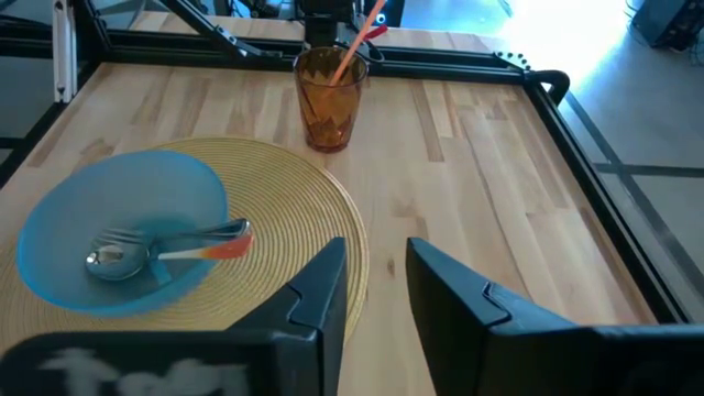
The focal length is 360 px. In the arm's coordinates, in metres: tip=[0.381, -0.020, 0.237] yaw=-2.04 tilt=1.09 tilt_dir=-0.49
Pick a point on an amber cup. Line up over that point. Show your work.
Amber cup: at (328, 102)
Going straight down, the gripper lands: below the image
Offset right in the image ~ -0.032 m
Offset up in the image ~ 0.303 m
Image right, in the arm's axes = (cos(yaw), sin(yaw)) = (cos(-2.04), sin(-2.04)) = (-0.452, -0.892)
Image up, in the arm's axes = (-sin(yaw), cos(yaw)) = (0.892, -0.452)
Move = offset right * image right + offset up * image up = -0.032 * (-0.452, -0.892) + 0.303 * (0.892, -0.452) = (0.285, -0.108) m
Target = tip + move = (0.381, -0.020) + (0.285, -0.108) = (0.666, -0.128) m
Length of the move = sqrt(0.285**2 + (-0.108)**2) = 0.305 m
Lined up already (within 0.02 m)? 0.305 >= 0.02, so no
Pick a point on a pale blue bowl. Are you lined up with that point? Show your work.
Pale blue bowl: at (147, 190)
Going straight down, the gripper lands: below the image
Offset right in the image ~ -0.218 m
Offset up in the image ~ 0.197 m
Image right, in the arm's axes = (cos(yaw), sin(yaw)) = (cos(-2.04), sin(-2.04)) = (-0.452, -0.892)
Image up, in the arm's axes = (-sin(yaw), cos(yaw)) = (0.892, -0.452)
Move = offset right * image right + offset up * image up = -0.218 * (-0.452, -0.892) + 0.197 * (0.892, -0.452) = (0.274, 0.105) m
Target = tip + move = (0.381, -0.020) + (0.274, 0.105) = (0.655, 0.085) m
Length of the move = sqrt(0.274**2 + 0.105**2) = 0.293 m
Lined up (within 0.02 m)? 0.293 >= 0.02, so no
